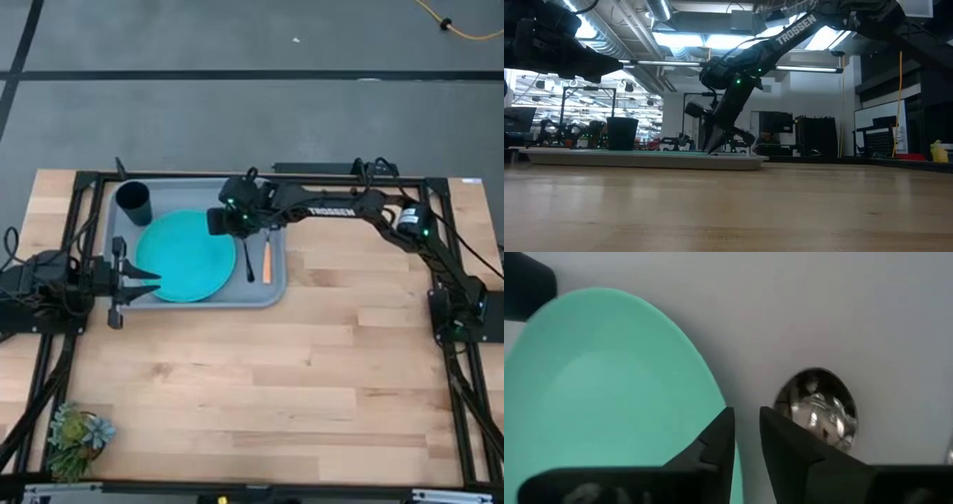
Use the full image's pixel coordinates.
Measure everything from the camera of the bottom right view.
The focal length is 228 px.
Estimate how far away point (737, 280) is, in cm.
13.3
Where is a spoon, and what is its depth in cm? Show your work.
Pixel: (817, 408)
Edge pixels: (789, 381), (856, 425)
Span in the image = sqrt((856 - 789)^2 + (425 - 381)^2) = 80 px
True span: about 3.6 cm
Depth = focal length * true span / span in the image = 228 * 3.6 / 80 = 10.3 cm
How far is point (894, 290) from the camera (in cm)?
10.0
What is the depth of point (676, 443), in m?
0.146
